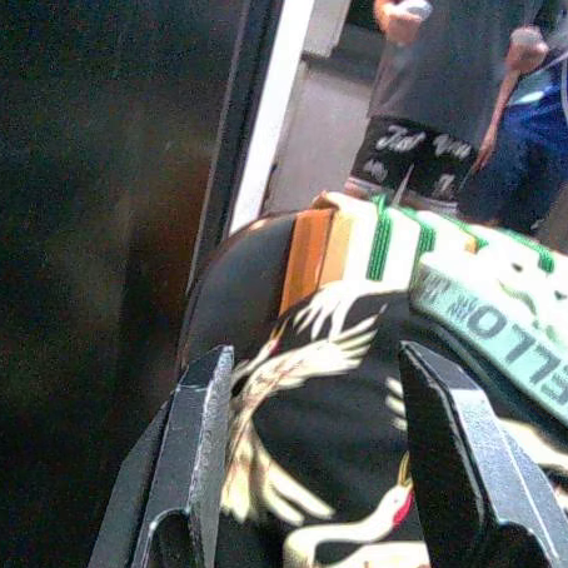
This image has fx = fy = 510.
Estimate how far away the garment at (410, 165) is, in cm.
122.2
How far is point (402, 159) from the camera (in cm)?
116.3
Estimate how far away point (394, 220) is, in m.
0.414
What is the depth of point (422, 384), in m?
0.094
